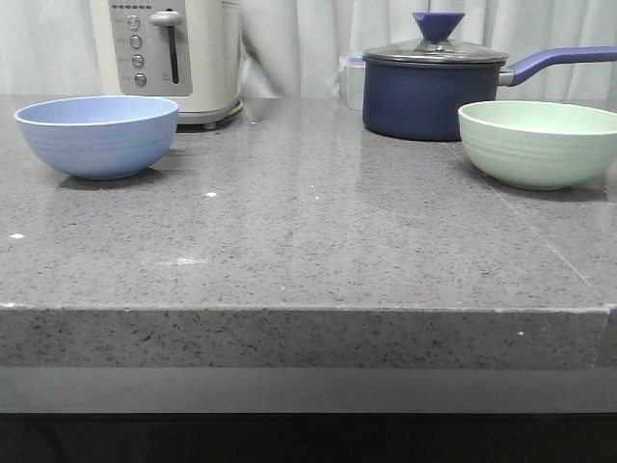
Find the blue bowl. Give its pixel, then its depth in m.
(94, 138), 0.371 m
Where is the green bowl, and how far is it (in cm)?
(527, 145), 35.5 cm
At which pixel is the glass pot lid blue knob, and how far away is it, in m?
(438, 26), 0.551 m
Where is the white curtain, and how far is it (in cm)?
(289, 48), 83.7 cm
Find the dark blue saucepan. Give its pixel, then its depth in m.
(406, 101), 0.533 m
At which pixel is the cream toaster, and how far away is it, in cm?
(184, 54), 54.3 cm
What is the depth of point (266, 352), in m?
0.254
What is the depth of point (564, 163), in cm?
35.6
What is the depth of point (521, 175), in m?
0.375
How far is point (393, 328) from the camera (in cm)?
24.8
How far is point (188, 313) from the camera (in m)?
0.244
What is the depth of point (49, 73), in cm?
81.7
